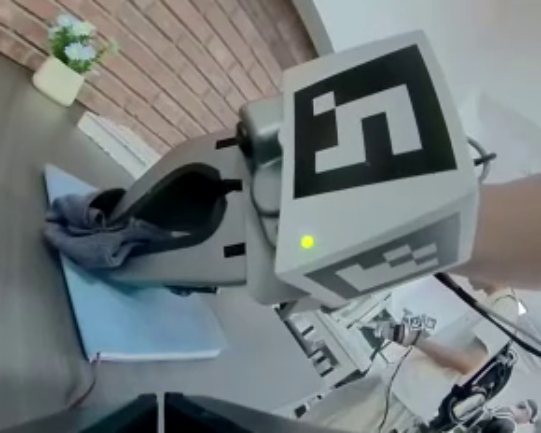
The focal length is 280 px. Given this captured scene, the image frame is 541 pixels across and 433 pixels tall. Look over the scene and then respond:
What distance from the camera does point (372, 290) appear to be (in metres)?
0.131

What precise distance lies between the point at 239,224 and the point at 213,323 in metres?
0.154

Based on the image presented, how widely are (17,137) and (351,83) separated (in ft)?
1.069

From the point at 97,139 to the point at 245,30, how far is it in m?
0.633

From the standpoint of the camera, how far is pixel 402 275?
4.74 inches

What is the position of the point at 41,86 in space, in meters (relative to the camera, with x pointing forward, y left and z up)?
(0.436, 0.437, 0.297)

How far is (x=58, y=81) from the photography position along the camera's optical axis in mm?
454

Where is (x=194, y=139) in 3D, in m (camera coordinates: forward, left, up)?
(0.176, 0.045, 0.050)

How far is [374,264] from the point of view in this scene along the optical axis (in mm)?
103

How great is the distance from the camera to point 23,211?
0.503 feet

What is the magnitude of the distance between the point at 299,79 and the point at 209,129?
0.905 metres

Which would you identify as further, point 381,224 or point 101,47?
point 101,47

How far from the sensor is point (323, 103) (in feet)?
0.372

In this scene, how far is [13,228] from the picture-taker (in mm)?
134

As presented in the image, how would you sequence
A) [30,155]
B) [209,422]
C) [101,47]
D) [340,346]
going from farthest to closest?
1. [340,346]
2. [101,47]
3. [30,155]
4. [209,422]

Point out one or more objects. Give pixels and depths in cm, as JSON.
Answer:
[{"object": "notebook", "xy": [148, 321], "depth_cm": 17.9}, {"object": "small potted plant", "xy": [66, 62], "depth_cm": 45.2}]

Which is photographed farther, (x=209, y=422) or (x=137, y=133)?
(x=137, y=133)

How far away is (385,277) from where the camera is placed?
11.8cm
